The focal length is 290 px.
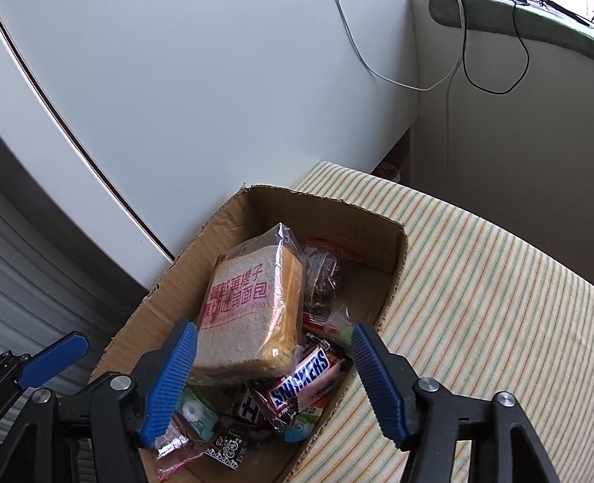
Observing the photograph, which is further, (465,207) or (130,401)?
(465,207)

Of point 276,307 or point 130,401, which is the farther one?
point 276,307

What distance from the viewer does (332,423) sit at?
18.1cm

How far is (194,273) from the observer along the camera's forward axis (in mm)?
248

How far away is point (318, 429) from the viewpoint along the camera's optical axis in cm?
13.6

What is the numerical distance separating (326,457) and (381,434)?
1.67 inches

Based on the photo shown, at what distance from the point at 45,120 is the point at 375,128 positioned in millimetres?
469

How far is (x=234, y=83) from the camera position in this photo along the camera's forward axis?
235mm

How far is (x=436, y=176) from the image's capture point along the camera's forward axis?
67.6 cm

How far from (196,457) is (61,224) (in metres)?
0.289

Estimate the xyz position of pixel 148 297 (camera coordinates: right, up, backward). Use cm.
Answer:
(-12.2, -4.6, -21.5)

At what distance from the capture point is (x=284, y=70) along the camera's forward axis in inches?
10.64

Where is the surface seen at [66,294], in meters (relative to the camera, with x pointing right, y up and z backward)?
(-0.304, -0.068, -0.291)

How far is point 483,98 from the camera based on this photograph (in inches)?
17.23

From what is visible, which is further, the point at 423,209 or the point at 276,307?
the point at 423,209

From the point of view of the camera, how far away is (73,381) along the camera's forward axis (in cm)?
32.6

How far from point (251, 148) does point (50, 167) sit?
19.5 cm

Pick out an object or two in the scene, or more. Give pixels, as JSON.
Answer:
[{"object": "loaded cardboard box", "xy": [392, 256]}]
